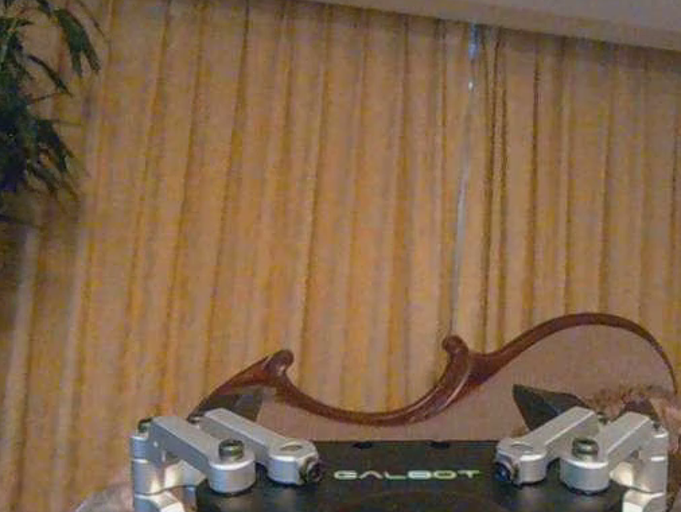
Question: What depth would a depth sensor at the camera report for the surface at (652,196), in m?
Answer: Maybe 2.40 m.

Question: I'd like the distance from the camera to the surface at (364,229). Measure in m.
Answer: The surface at (364,229) sits about 2.24 m away.

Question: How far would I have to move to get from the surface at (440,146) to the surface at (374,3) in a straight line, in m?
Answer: Close to 0.65 m.

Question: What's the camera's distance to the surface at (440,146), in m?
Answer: The camera is 2.30 m from the surface at (440,146).

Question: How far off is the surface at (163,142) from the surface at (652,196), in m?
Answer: ~2.19 m

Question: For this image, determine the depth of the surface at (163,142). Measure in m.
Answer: Roughly 2.20 m.

